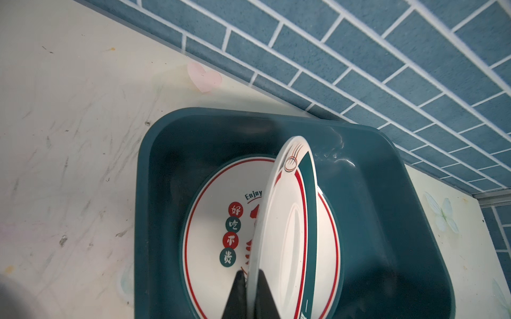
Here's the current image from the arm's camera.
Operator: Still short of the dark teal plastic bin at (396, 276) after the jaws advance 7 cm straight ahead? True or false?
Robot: true
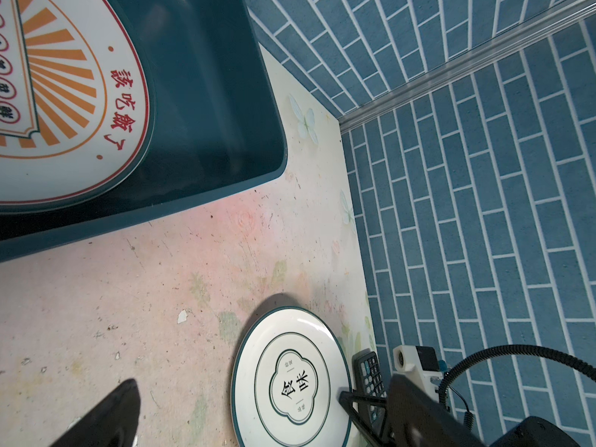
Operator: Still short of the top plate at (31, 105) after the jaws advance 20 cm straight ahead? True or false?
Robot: false
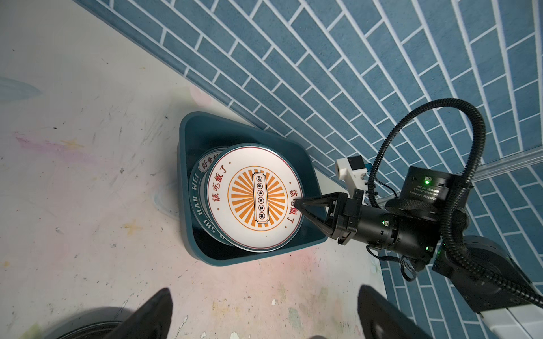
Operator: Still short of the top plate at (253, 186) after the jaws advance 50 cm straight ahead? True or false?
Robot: false
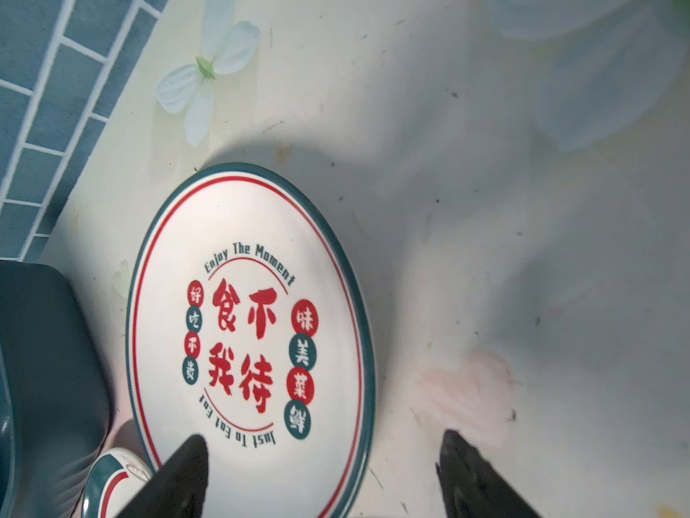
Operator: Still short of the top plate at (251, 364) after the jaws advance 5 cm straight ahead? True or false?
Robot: true
